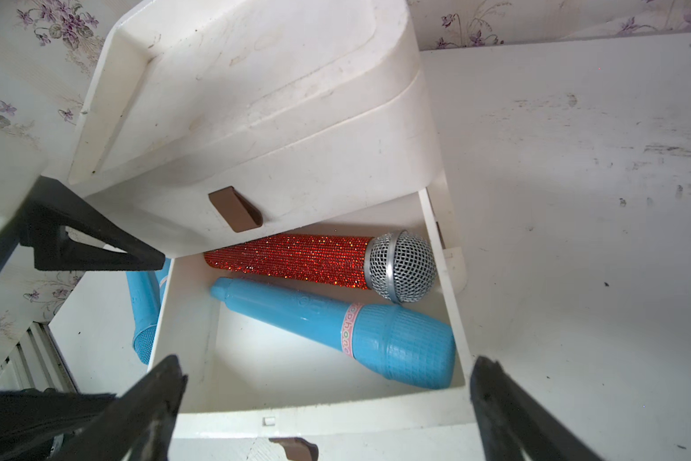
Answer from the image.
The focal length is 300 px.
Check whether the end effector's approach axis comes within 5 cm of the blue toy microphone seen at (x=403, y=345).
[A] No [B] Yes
[A]

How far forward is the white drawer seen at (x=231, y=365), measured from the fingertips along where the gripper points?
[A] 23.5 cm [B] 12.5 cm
[B]

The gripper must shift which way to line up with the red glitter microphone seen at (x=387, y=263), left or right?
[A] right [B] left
[A]

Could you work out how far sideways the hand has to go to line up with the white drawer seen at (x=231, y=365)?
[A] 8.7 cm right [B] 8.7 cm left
[B]

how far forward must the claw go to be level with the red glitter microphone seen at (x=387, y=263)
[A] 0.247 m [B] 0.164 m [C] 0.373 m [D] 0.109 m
[D]

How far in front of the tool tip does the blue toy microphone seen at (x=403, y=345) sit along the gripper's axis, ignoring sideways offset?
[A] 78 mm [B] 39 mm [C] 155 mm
[A]

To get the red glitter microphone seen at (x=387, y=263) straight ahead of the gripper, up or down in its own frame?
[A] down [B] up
[A]

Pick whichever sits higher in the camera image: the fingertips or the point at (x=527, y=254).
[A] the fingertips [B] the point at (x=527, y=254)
[B]

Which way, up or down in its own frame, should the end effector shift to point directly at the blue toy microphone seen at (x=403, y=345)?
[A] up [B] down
[B]

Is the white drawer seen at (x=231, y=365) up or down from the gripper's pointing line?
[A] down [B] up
[A]

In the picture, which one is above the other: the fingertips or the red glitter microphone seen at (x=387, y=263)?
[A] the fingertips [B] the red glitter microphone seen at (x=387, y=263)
[B]

